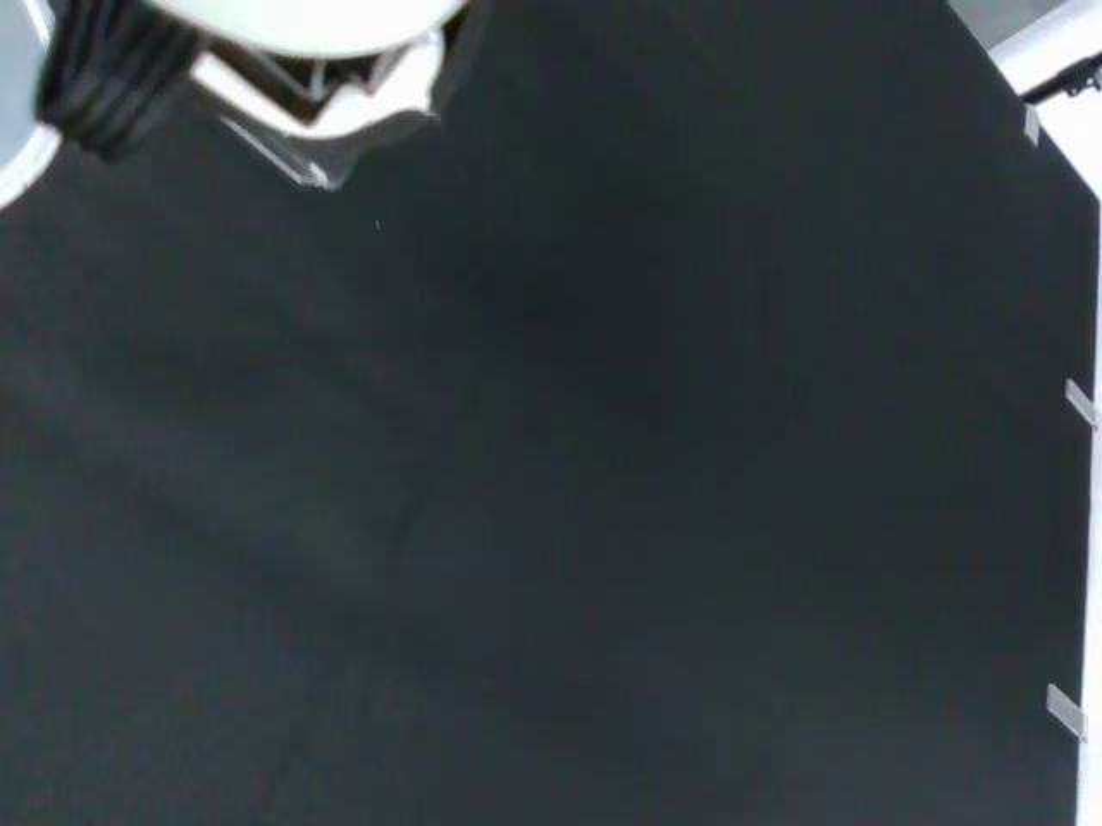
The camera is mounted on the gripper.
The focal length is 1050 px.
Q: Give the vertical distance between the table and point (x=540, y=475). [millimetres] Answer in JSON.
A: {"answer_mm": 0}
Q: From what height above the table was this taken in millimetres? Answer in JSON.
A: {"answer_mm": 343}
